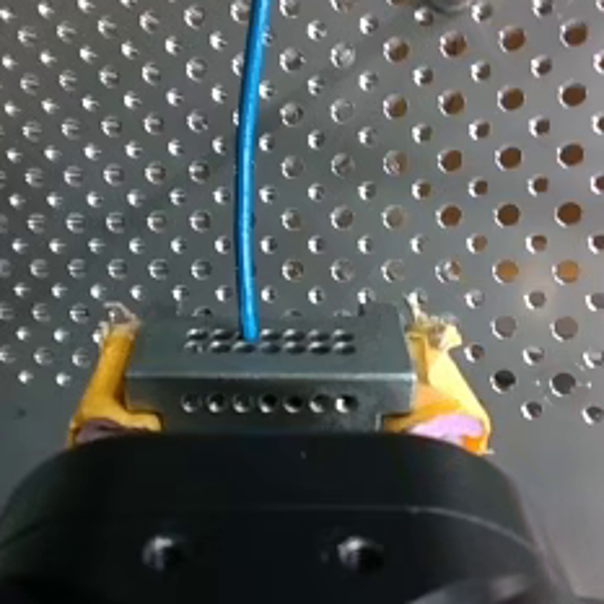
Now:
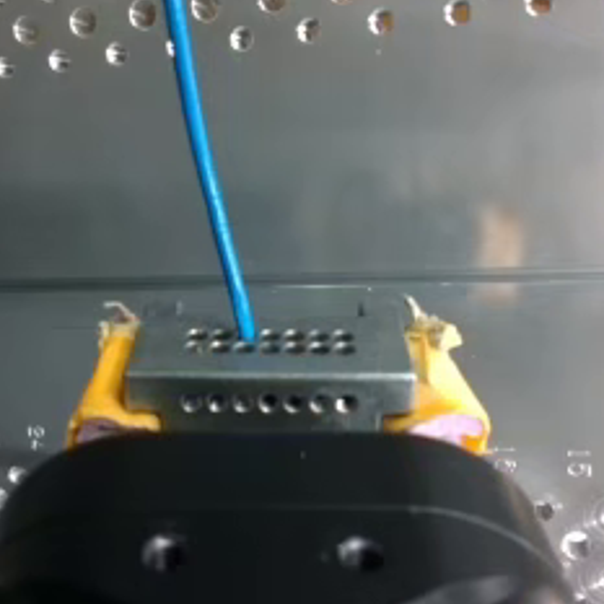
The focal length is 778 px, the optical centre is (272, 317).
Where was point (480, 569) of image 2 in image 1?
on the gripper
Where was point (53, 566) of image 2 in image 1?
on the gripper
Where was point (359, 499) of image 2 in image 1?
on the gripper
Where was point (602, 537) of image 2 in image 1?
out of view
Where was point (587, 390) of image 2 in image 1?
out of view
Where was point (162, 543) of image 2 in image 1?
on the gripper
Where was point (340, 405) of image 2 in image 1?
moved
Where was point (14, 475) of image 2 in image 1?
out of view
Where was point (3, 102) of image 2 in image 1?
hidden
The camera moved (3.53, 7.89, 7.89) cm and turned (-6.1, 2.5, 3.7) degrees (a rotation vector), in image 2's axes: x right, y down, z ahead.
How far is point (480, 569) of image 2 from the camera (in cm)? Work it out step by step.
In image 1: it moves with the camera, so can't triangulate
Depth by eye ~ 7.2 cm
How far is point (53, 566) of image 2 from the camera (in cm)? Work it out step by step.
In image 1: it moves with the camera, so can't triangulate
Depth by eye ~ 7.2 cm
